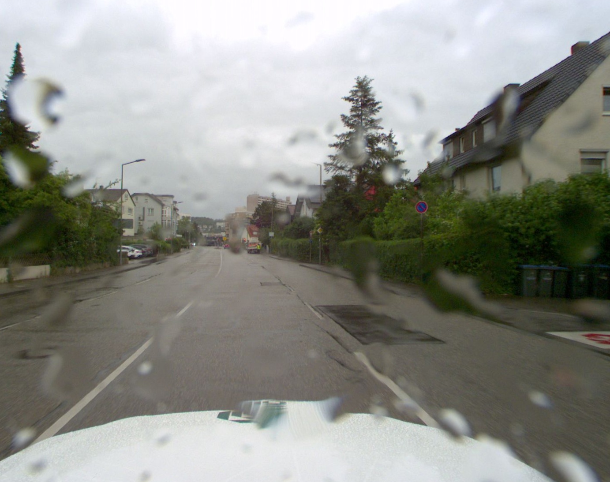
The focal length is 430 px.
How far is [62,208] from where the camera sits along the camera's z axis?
787 inches

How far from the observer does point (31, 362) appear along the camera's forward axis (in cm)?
544

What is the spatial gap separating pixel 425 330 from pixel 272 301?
5239 millimetres

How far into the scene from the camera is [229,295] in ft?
44.8

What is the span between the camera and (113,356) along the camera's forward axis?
5.82 metres

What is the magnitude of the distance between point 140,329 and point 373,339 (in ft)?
14.2

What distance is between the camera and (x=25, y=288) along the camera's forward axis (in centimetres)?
1501

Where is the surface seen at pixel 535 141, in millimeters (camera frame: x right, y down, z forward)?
(9146, -3953, 18897)

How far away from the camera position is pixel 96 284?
57.6ft

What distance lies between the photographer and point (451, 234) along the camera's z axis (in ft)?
48.2

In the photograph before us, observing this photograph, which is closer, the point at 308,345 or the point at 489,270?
the point at 308,345

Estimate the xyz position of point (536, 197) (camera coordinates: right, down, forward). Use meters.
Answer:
(6.86, -1.28, 14.15)

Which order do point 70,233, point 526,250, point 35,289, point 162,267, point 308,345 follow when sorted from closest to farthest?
point 308,345 → point 526,250 → point 35,289 → point 70,233 → point 162,267

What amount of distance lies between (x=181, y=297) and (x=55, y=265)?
12256 millimetres

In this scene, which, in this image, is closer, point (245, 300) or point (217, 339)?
point (217, 339)

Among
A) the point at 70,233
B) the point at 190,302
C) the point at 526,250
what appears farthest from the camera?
the point at 70,233

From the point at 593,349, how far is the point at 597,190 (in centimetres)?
988

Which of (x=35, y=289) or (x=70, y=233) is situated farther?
(x=70, y=233)

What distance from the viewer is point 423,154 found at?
15.1 m

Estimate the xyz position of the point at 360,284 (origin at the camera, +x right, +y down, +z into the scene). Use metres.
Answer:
(2.10, 1.74, 17.70)

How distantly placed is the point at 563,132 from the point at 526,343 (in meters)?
14.9

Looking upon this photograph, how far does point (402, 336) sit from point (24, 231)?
63.9 feet

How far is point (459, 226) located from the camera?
15.8m
